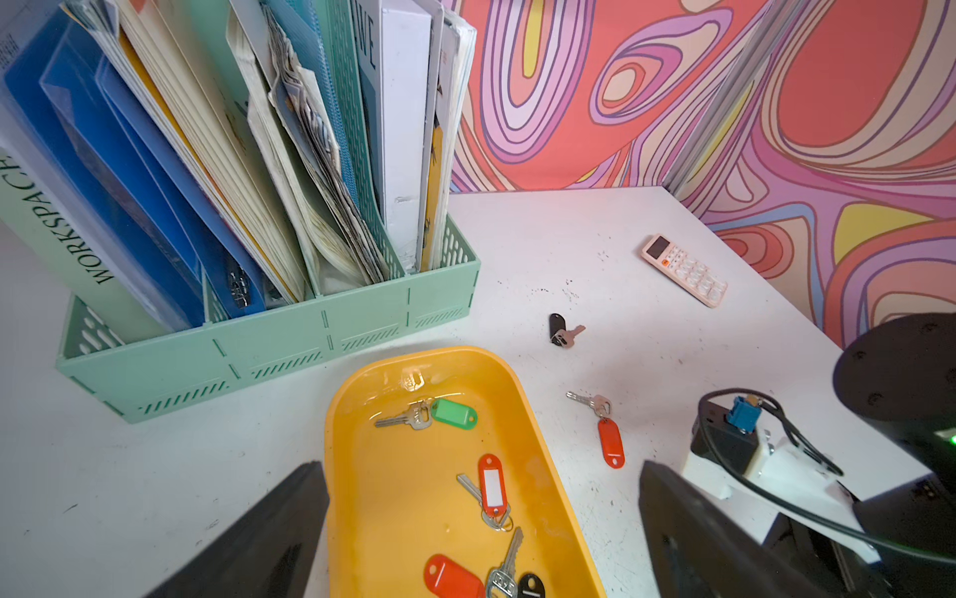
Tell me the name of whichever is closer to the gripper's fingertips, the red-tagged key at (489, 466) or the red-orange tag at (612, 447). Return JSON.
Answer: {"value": "red-tagged key"}
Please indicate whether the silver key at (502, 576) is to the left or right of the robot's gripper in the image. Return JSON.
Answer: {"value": "right"}
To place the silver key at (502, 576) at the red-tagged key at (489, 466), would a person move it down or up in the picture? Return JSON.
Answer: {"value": "up"}
